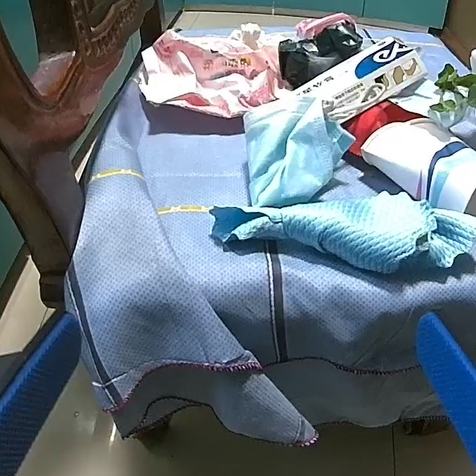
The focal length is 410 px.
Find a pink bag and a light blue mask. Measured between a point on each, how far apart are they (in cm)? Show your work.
Pink bag: at (203, 71), depth ≈ 35.5 cm
Light blue mask: at (290, 148), depth ≈ 28.3 cm
Gap in the image plane ≈ 10.5 cm
Depth gap = 35.5 - 28.3 = 7.2 cm
Distance = sqrt(gap in the image plane^2 + depth gap^2) = sqrt(10.5^2 + 7.2^2) = 12.7 cm
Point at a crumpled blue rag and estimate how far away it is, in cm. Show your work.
Position in the image: (350, 229)
Opposite edges: (350, 199), (350, 265)
Span in the image = 265 - 199 = 66 px
Physical span ≈ 4.1 cm
Distance = focal length * physical span / span in the image = 410 * 4.1 / 66 = 25.5 cm
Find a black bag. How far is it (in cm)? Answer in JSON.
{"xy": [316, 48], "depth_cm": 36.8}
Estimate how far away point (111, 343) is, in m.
0.218
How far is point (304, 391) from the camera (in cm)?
27.1
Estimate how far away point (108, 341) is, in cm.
21.7
